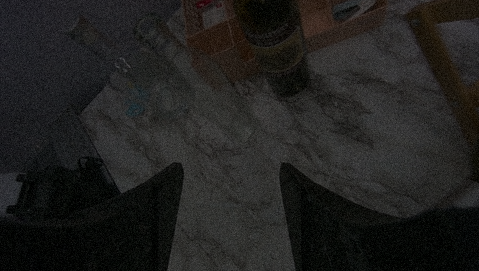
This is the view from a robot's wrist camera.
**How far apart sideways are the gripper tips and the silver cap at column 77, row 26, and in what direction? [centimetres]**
left 20.0 cm

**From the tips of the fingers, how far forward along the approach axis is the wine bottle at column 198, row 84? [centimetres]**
14.1 cm

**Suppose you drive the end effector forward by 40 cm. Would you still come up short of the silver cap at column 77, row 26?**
no

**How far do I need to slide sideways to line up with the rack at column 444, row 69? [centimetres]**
right 21.4 cm

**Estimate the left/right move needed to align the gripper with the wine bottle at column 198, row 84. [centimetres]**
left 4.2 cm

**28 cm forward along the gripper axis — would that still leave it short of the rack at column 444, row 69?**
no

